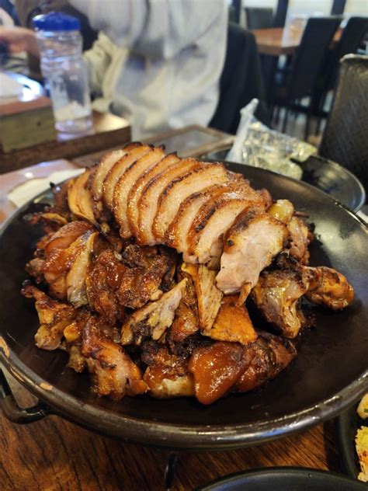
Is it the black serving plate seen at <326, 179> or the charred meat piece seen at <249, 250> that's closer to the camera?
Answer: The charred meat piece is closest.
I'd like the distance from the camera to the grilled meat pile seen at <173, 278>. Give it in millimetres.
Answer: About 454 mm from the camera.
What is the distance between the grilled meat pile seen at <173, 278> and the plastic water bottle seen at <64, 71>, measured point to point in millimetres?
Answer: 574 mm
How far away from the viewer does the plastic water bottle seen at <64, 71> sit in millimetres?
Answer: About 899 mm.
